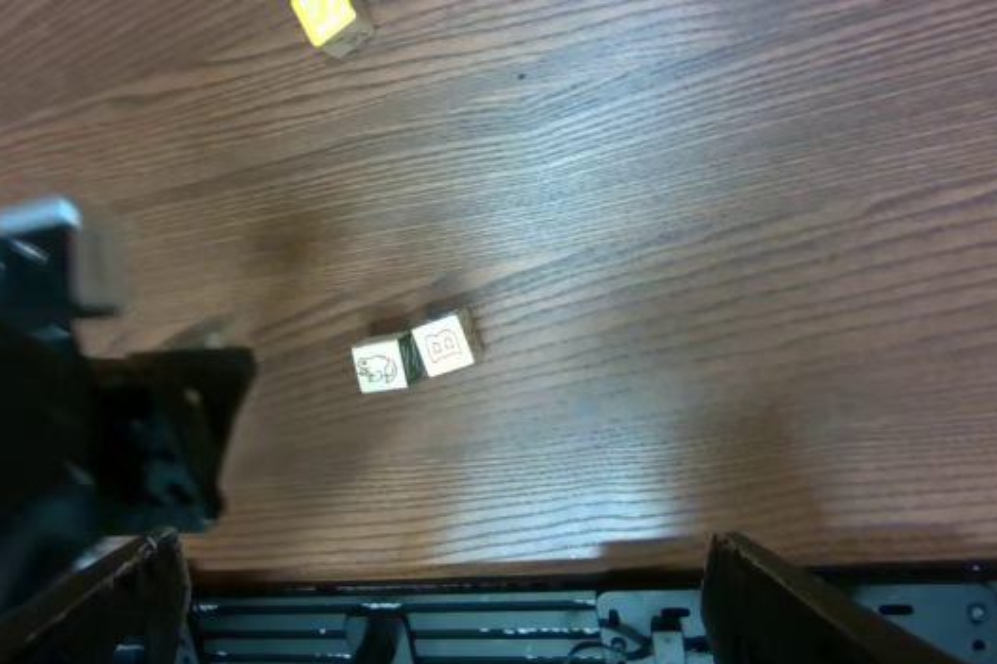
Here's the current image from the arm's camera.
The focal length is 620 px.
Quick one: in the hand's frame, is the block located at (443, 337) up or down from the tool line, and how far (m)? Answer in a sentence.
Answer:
Go 0.077 m down.
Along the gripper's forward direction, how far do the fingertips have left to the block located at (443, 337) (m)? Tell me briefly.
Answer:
Around 0.252 m forward.
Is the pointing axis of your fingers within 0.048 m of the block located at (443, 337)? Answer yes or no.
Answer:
no
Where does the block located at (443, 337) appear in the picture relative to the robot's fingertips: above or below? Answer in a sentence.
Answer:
The block located at (443, 337) appears above the robot's fingertips in the picture.
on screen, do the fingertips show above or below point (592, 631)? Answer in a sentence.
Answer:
The fingertips appear above point (592, 631) in the image.
